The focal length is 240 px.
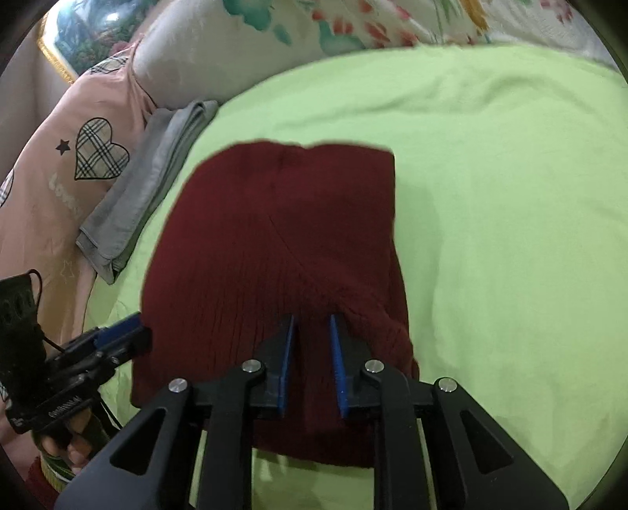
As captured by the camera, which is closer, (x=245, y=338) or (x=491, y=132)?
(x=245, y=338)

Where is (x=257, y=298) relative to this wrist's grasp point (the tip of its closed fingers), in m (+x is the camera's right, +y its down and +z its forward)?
(-0.031, -0.011, 0.000)

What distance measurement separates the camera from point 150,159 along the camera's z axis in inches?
18.55

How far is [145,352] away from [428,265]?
0.722 feet

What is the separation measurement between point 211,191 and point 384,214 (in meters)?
0.152

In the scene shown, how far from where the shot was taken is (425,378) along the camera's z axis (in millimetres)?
113

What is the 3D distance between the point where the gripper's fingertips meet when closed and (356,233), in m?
0.055

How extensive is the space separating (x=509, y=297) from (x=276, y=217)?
16.1cm

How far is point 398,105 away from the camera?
0.239 metres

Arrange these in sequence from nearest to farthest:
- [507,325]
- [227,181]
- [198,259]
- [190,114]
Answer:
[507,325]
[198,259]
[227,181]
[190,114]

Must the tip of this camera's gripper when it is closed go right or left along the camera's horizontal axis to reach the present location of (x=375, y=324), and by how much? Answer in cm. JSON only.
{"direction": "right", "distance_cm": 2.9}

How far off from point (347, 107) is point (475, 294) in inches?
10.77

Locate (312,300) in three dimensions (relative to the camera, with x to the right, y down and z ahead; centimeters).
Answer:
(0.1, 2.4, 11.9)

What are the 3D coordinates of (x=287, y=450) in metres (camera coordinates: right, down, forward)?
(-0.012, 0.102, 0.091)

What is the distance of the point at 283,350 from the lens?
88 mm

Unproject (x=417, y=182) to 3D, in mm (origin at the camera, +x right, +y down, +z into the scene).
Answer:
(94, -62, 187)

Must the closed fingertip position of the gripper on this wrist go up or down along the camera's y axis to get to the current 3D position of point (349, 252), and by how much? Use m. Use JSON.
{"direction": "up", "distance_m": 0.037}

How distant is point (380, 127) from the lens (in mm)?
239

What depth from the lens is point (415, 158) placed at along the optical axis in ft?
0.656

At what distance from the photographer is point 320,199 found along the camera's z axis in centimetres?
15.3

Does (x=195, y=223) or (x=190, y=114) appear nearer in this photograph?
(x=195, y=223)

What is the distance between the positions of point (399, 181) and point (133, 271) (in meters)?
0.441

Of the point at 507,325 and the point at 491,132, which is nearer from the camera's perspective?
the point at 507,325

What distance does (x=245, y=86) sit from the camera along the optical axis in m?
0.449

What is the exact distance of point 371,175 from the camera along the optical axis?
158mm

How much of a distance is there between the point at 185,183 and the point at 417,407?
0.913 feet

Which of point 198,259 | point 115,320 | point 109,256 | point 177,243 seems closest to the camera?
point 198,259
